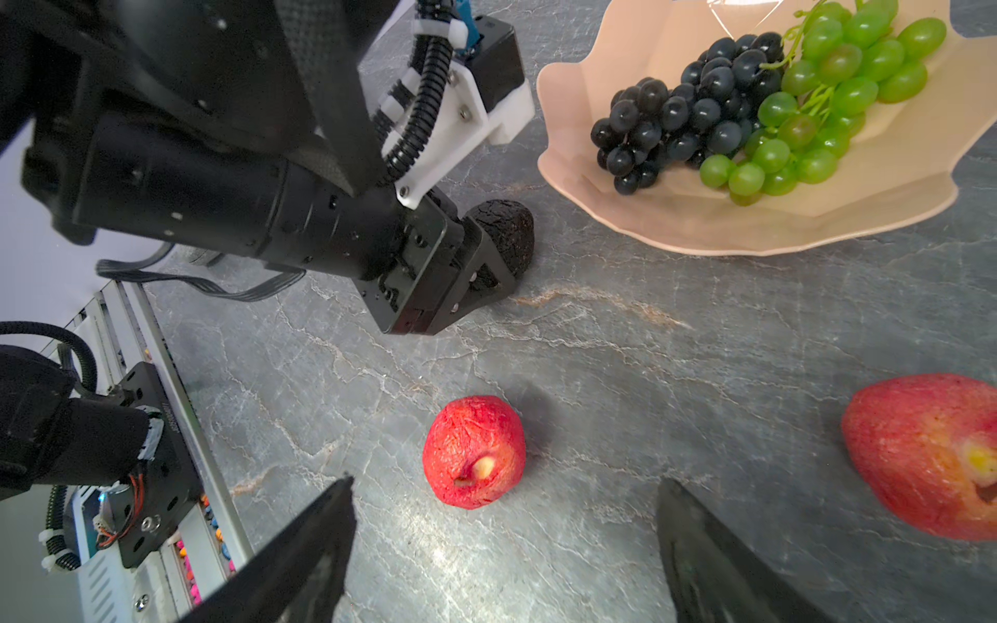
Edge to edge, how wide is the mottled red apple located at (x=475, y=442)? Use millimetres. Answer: It measures about 56 millimetres.
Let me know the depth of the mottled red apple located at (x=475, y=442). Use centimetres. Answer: 18.2 centimetres or so.
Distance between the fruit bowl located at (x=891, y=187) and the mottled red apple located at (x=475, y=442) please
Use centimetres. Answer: Approximately 24.7 centimetres.
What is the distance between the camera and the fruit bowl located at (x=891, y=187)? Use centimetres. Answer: Maybe 17.9 centimetres.
